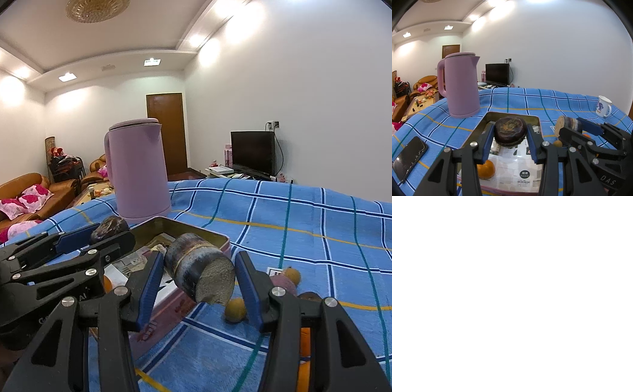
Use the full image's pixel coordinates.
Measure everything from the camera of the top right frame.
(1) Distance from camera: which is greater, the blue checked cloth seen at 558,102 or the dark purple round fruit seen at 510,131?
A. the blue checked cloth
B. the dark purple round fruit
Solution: A
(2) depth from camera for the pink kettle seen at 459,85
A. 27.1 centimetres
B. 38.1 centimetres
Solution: A
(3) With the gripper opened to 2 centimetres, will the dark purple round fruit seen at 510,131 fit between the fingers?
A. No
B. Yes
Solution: A
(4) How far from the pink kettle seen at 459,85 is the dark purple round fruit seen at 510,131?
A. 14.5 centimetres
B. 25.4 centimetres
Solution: B
